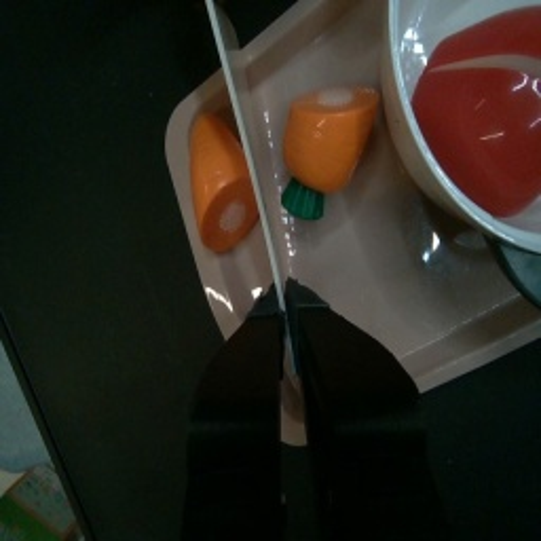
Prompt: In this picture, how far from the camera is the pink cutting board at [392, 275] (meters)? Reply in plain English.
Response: The pink cutting board at [392, 275] sits 0.171 meters from the camera.

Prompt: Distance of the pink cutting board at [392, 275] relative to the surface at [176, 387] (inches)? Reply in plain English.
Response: The 3D distance between the surface at [176, 387] and the pink cutting board at [392, 275] comes to 5.3 inches.

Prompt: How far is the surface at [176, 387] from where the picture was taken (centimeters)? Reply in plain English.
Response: The range from the camera to the surface at [176, 387] is 20.1 centimeters.

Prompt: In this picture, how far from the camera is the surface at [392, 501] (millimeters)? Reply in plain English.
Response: The estimated depth of the surface at [392, 501] from the camera is 67 millimeters.

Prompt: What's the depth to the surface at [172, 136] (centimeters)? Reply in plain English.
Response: The camera sees the surface at [172, 136] at a depth of 17.9 centimeters.

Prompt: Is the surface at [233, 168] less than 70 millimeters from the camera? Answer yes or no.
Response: no

